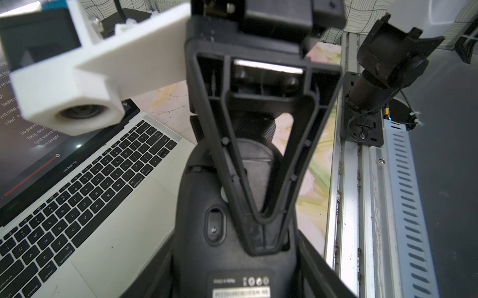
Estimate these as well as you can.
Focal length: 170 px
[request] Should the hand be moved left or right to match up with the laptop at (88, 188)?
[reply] Left, I think.
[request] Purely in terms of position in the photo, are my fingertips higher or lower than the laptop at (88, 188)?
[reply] In the photo, the fingertips appear lower than the laptop at (88, 188).
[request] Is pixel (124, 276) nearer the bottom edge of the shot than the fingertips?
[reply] Yes.
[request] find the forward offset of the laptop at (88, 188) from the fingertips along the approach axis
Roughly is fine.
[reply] That'd be 15 centimeters.
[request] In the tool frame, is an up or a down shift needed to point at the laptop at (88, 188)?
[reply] Move down.
